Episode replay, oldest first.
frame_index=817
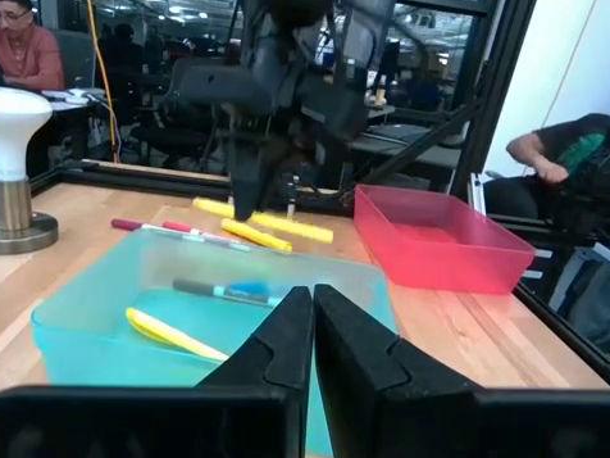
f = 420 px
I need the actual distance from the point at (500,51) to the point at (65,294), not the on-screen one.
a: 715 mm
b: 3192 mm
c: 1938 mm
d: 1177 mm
a
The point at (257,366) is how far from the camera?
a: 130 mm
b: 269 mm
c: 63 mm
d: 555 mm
c
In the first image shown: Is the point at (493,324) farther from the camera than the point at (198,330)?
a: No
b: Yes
b
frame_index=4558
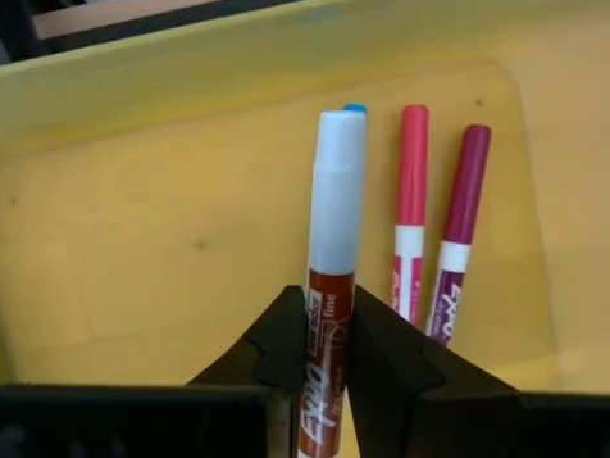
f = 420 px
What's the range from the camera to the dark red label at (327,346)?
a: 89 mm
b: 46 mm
a
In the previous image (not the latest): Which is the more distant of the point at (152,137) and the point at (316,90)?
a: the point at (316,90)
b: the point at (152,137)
b
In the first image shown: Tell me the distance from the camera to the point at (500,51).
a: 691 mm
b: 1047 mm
a
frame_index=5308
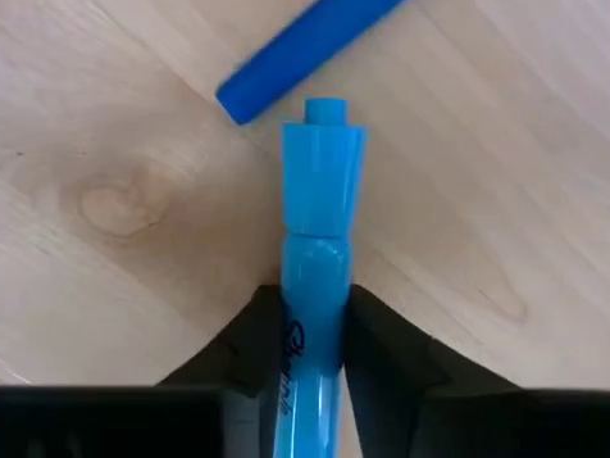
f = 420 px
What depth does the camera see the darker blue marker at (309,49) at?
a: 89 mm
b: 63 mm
a
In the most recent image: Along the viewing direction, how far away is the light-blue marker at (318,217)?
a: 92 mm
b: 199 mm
a
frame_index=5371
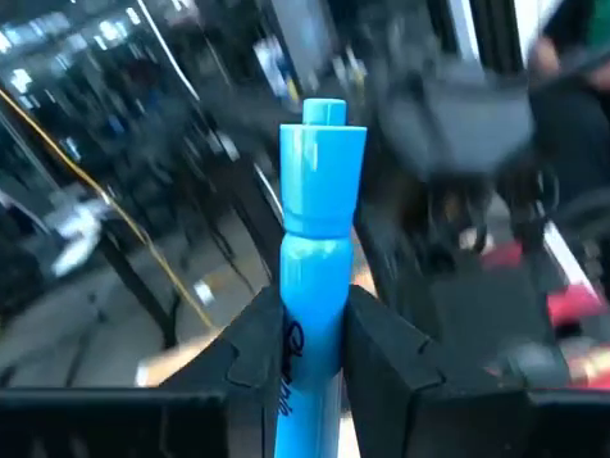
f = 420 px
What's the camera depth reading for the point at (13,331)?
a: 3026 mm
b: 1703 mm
a
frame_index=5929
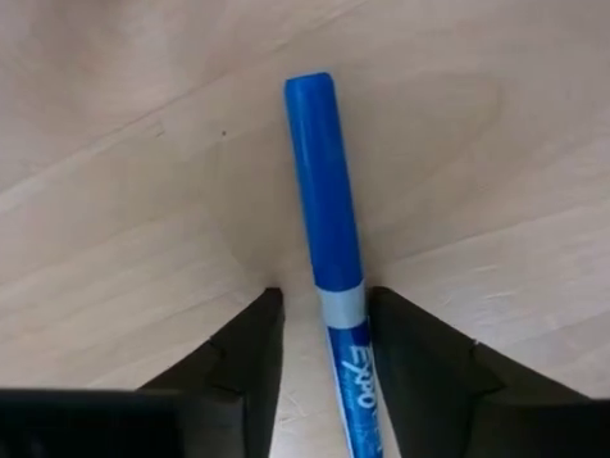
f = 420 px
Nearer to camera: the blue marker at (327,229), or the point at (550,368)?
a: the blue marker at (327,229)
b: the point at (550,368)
a
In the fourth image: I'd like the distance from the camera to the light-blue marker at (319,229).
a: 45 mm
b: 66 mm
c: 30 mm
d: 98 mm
d
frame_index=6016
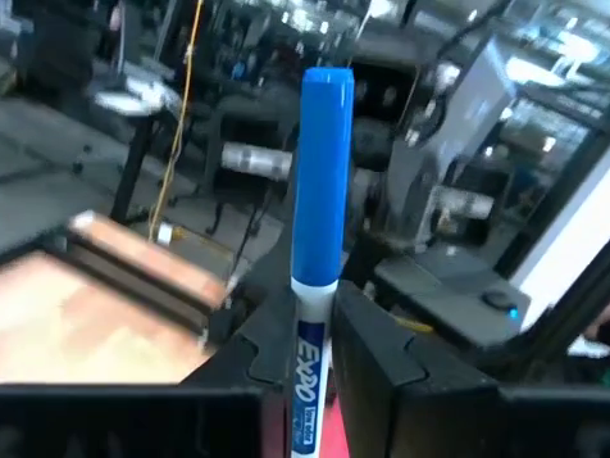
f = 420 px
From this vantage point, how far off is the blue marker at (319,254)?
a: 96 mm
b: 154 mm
a
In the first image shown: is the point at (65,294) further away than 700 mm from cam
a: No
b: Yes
a
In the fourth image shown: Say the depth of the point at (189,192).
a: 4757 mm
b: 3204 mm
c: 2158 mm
b
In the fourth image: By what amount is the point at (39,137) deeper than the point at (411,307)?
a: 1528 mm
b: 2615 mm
b
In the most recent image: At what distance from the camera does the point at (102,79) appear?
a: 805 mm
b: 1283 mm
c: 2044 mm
c
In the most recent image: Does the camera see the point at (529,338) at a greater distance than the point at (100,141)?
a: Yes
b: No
b
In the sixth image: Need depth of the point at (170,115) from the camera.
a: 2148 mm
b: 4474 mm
a
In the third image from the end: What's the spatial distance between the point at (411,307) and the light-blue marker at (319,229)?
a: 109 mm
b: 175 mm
b
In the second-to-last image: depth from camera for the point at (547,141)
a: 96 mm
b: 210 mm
a
